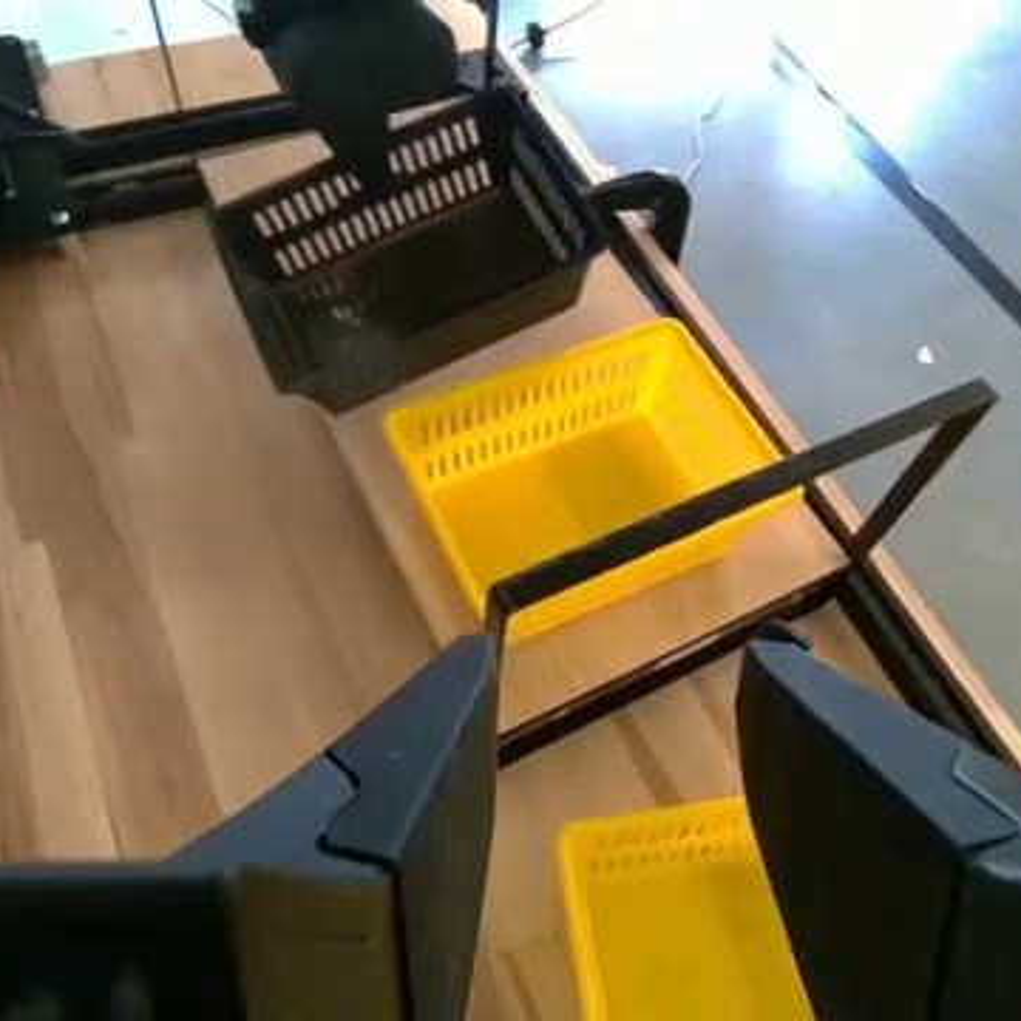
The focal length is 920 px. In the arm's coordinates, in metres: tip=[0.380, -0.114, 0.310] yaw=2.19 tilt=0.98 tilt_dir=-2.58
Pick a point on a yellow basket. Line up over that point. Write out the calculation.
Yellow basket: at (577, 466)
Where the gripper would land: (502, 1014)
Error right in the picture ≈ 0.030 m
Error up in the picture ≈ 0.246 m
Picture right, in the arm's axes = (cos(yaw), sin(yaw)) = (cos(2.19), sin(2.19)) = (-0.580, 0.814)
Picture up, in the arm's axes = (-sin(yaw), cos(yaw)) = (-0.814, -0.580)
Move = error right * picture right + error up * picture up = 0.030 * (-0.580, 0.814) + 0.246 * (-0.814, -0.580) = (-0.218, -0.118) m
Target = tip + move = (0.380, -0.114) + (-0.218, -0.118) = (0.162, -0.232) m
Distance to move = sqrt((-0.218)^2 + (-0.118)^2) = 0.248 m
Lined up before moving (within 0.02 m)? 0.248 >= 0.02, so no
